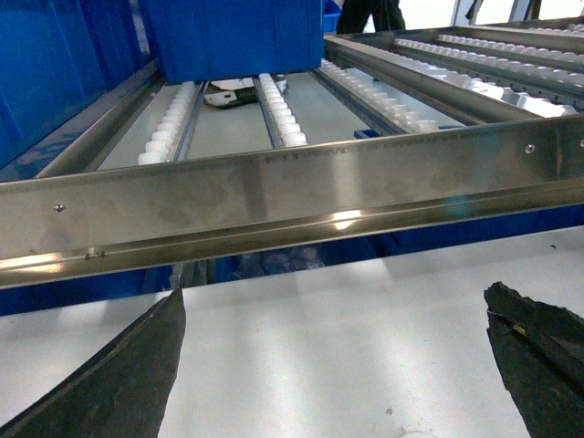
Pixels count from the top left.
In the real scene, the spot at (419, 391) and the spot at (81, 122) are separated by 46 cm, point to point.
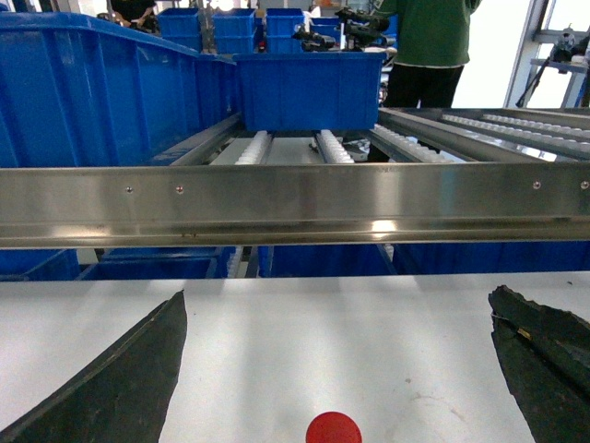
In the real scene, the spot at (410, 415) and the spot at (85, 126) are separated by 44 cm, point to point.
